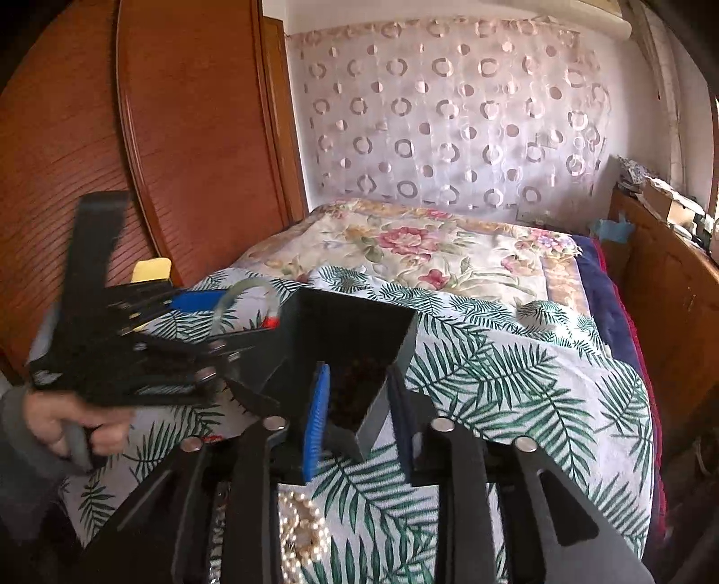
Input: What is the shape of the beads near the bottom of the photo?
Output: The beads are round.
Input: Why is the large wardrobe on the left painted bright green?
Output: The large wardrobe on the left is not green; it is reddish-brown.
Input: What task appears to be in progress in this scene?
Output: Placing items in a box
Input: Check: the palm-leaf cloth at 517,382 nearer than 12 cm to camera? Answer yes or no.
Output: no
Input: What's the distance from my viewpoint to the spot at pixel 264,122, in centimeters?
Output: about 104.4 cm
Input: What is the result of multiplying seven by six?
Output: Seven multiplied by six equals forty-two.
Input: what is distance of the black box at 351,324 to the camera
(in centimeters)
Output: about 26.9 cm
